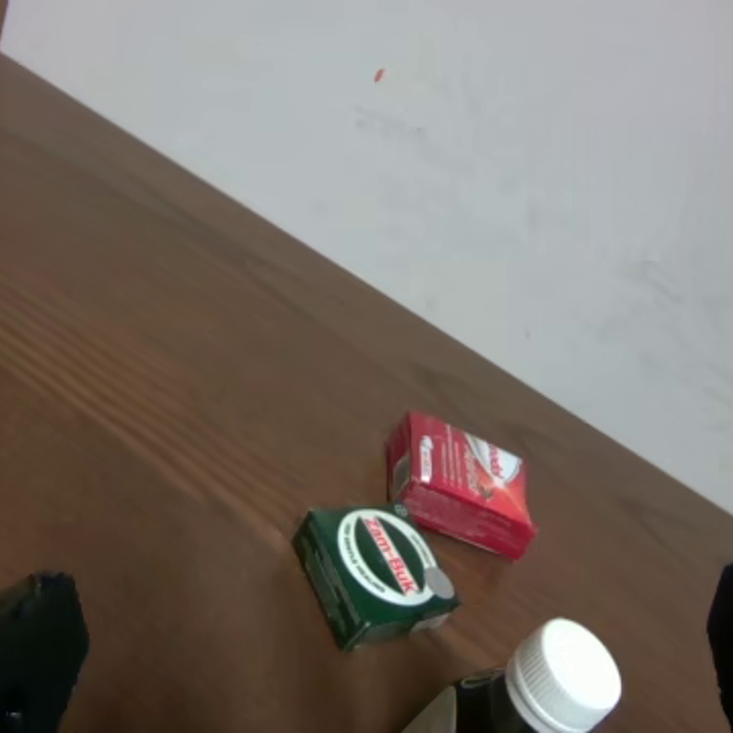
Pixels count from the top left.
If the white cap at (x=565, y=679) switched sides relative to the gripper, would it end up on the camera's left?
yes

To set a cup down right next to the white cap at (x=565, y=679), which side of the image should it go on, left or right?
right

